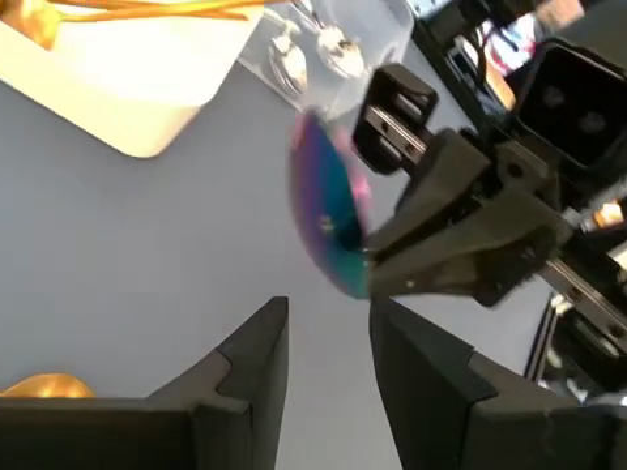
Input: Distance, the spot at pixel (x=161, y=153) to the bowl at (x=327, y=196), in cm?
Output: 21.6
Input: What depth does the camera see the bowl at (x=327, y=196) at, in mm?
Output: 125
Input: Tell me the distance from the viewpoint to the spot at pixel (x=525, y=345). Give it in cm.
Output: 50.2
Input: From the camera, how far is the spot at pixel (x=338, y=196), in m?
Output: 0.125
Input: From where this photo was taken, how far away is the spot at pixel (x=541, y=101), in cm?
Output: 17.9
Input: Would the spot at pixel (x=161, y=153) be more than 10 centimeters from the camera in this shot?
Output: yes
